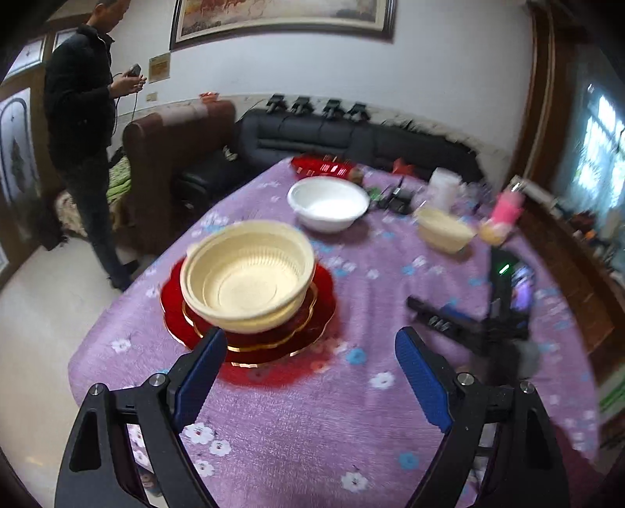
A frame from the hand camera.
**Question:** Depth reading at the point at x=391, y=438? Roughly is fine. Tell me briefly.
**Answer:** Approximately 0.18 m.

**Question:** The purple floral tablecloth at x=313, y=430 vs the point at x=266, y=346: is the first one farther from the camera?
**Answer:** No.

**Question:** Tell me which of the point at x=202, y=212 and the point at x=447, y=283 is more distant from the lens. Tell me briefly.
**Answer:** The point at x=202, y=212, it's more distant.

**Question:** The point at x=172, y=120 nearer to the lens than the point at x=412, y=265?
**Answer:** No.

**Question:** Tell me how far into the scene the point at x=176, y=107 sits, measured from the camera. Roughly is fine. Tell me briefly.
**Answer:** I'd say 1.04 m.

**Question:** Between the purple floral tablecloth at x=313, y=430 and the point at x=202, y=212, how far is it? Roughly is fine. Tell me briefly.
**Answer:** Around 1.35 m.

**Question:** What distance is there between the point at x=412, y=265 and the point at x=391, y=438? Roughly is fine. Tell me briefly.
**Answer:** Estimated: 0.29 m.

